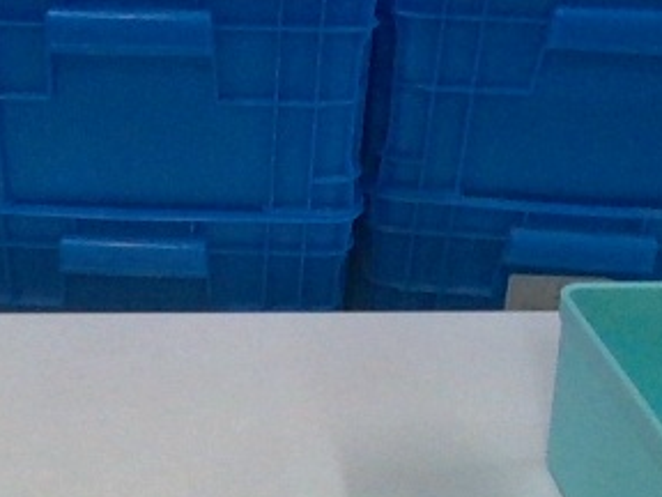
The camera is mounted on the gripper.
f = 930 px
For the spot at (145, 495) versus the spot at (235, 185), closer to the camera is the spot at (145, 495).
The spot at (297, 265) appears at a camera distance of 67 centimetres.
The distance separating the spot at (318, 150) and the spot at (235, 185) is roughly 6 centimetres.
